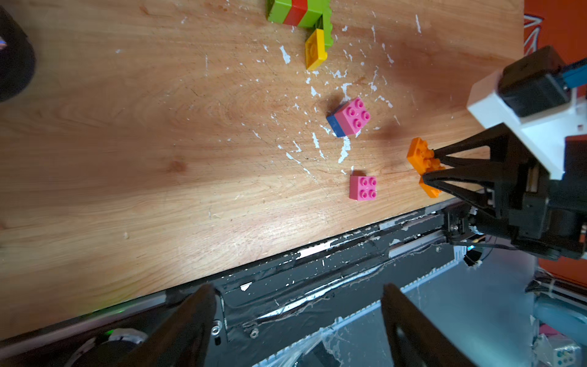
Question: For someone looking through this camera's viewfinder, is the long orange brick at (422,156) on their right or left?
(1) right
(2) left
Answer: 1

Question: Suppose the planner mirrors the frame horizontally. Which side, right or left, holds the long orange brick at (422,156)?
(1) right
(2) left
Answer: 2

